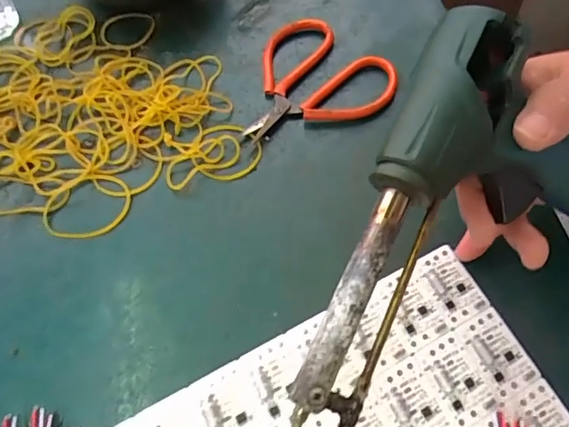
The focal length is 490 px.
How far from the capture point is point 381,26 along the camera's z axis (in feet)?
1.159

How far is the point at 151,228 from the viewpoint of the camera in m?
0.290

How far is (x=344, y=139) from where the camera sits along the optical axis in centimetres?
31.1

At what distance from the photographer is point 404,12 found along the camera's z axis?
35.8 centimetres

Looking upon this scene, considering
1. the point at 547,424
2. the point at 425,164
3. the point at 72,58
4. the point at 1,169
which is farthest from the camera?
the point at 72,58

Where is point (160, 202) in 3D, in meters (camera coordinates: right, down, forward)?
(-0.070, -0.008, 0.296)

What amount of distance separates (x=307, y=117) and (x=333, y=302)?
164mm

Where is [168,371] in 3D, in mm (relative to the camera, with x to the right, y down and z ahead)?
(-54, 75, 255)

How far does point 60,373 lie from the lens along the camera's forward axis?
10.18 inches

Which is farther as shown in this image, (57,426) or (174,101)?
(174,101)

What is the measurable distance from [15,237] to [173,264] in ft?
0.288

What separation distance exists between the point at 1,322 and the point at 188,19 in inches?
9.04

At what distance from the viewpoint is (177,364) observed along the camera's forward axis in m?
0.257

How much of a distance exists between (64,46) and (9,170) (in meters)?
0.102

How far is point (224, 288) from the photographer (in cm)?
27.3

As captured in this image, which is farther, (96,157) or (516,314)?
(96,157)

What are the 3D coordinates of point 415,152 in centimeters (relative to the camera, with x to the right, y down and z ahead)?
(5.1, -2.4, 18.2)

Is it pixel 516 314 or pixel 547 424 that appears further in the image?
pixel 516 314

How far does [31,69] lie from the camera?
344 millimetres

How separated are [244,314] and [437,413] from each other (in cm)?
10.6

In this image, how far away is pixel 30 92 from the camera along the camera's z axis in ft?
1.087

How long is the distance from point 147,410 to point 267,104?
0.188 meters

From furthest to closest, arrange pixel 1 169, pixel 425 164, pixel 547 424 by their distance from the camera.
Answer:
pixel 1 169 > pixel 547 424 > pixel 425 164
